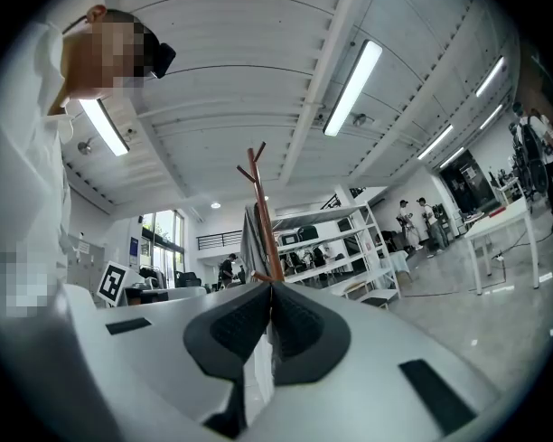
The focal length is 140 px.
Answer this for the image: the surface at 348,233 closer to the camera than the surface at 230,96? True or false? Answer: false
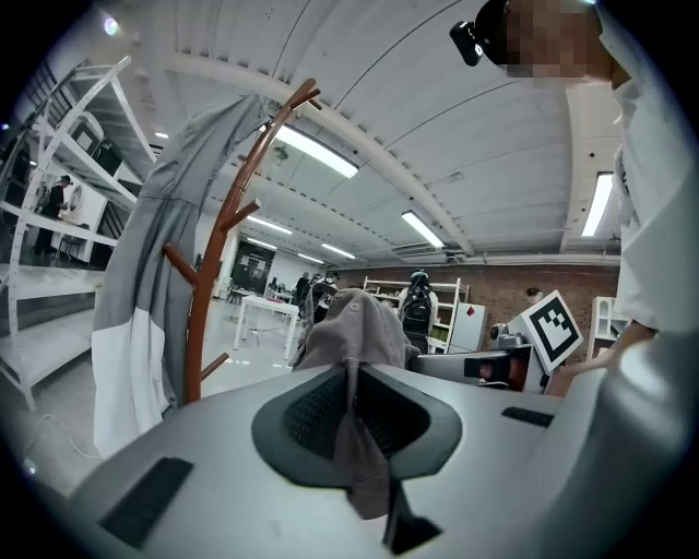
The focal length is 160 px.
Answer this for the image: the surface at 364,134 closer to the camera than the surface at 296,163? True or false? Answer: true
